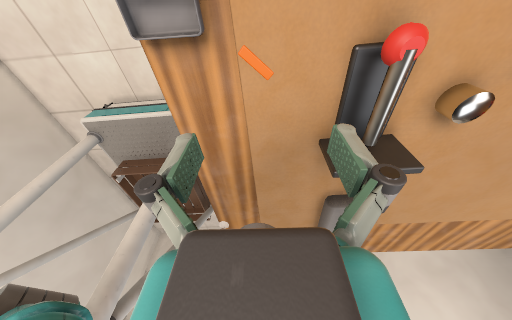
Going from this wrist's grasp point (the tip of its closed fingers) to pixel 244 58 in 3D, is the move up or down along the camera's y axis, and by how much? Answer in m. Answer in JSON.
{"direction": "up", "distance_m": 0.112}

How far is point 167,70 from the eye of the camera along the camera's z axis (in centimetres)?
24.0

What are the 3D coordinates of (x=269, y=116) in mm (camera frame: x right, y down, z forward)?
(21, -67, 278)

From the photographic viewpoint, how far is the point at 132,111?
2.988ft

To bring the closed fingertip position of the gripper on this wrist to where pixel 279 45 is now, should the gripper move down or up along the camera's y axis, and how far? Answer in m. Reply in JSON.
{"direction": "up", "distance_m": 0.123}

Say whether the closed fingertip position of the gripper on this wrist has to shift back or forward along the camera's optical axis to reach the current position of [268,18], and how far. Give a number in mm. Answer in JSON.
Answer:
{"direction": "forward", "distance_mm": 63}

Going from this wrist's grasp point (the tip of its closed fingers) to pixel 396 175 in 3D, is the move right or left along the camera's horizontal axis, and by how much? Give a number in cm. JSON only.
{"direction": "right", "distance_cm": 6.1}

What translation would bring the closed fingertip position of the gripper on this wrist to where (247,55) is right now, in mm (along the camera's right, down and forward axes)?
(-16, -114, 85)

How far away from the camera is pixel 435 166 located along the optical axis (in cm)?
34.7

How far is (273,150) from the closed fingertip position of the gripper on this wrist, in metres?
0.189

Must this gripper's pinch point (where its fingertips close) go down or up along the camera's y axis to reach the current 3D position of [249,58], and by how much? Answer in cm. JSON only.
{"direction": "up", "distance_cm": 11.2}

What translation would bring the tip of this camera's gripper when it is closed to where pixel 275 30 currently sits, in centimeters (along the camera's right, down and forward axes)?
(1.7, -13.4, 7.0)

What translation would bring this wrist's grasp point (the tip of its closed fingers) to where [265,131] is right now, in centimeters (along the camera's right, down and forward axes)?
(1.0, -3.3, 16.1)

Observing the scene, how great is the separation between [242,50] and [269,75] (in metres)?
0.044

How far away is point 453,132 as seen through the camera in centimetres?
29.6

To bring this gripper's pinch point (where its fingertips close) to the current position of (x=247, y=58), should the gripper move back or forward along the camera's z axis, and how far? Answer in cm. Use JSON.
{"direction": "forward", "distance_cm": 8.7}

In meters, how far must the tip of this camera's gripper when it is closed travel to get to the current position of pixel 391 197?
0.083

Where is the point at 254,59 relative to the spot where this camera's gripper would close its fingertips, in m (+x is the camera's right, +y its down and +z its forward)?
(-0.007, -0.111, 0.088)
